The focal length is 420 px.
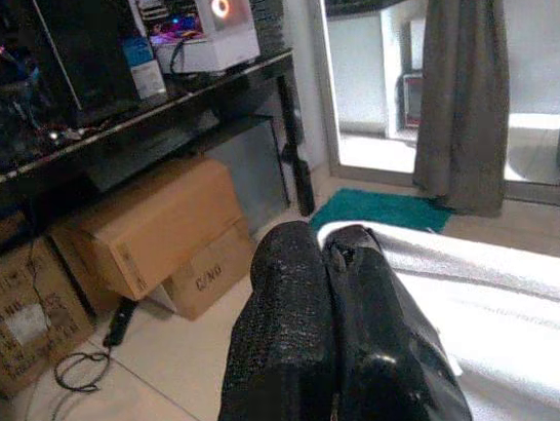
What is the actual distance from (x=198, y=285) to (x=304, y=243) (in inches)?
48.40

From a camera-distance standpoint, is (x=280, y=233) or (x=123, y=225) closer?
(x=280, y=233)

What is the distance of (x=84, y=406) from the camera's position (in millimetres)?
1099

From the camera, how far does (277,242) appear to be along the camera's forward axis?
0.262 feet

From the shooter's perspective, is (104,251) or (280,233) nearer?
(280,233)

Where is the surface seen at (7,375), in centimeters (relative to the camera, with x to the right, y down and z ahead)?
(-75.6, 45.7, 115.7)

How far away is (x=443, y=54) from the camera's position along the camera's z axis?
3.942ft

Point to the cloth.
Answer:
(487,323)

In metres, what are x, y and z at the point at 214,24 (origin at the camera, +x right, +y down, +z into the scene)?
(-0.178, -0.510, 1.141)

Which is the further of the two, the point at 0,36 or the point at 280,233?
the point at 0,36

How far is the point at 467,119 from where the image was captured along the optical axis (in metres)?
1.265

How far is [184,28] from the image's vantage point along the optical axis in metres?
1.248

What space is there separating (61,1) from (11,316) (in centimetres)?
82.6

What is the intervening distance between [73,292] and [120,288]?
235mm

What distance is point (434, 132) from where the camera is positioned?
134.3 centimetres

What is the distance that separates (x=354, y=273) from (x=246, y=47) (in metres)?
1.267

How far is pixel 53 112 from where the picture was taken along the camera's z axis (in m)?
0.977

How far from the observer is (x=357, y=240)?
81 millimetres
